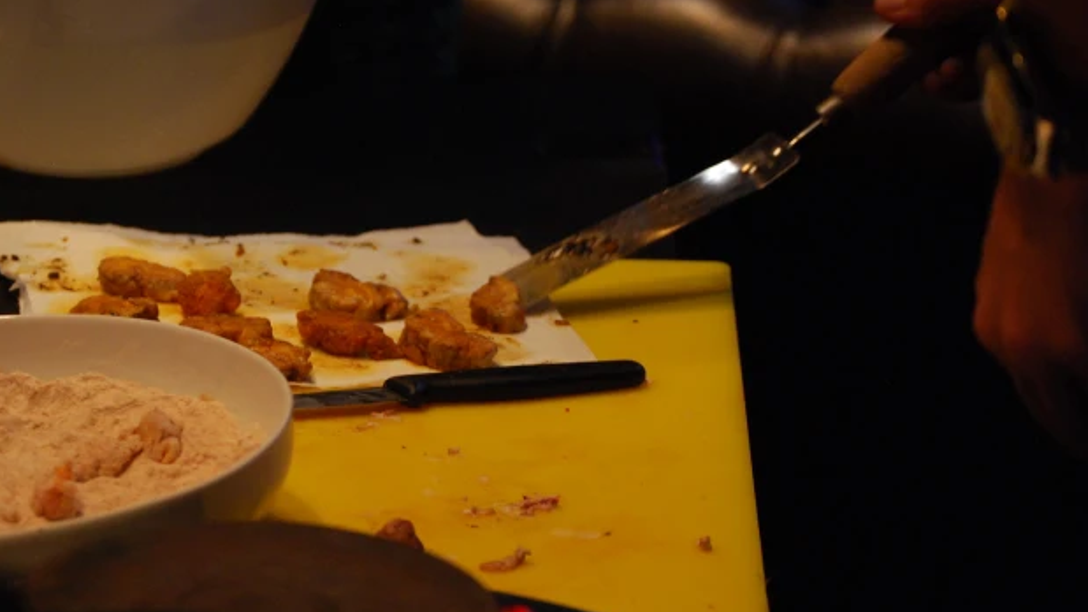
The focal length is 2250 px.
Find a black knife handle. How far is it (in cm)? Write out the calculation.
Location: (515, 382)
Opposite edges: (387, 389), (645, 375)
Size in the image = √((645 − 387)² + (389 − 375)²) = 258 px
Physical size ≈ 11.0 cm
Distance = focal length × physical size / size in the image = 2250 × 11.0 / 258 = 95.9 cm
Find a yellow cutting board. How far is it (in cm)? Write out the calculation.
Location: (593, 472)
Opposite edges: (297, 454), (751, 489)
Size in the image = √((751 − 297)² + (489 − 454)²) = 455 px
Physical size ≈ 18.1 cm
Distance = focal length × physical size / size in the image = 2250 × 18.1 / 455 = 89.5 cm
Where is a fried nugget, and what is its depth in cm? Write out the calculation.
Location: (345, 336)
Opposite edges: (296, 320), (399, 352)
Size in the image = √((399 − 296)² + (352 − 320)²) = 108 px
Physical size ≈ 4.8 cm
Distance = focal length × physical size / size in the image = 2250 × 4.8 / 108 = 100.0 cm
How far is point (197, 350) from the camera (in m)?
0.865
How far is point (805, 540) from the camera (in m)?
1.482
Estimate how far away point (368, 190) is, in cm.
120.0
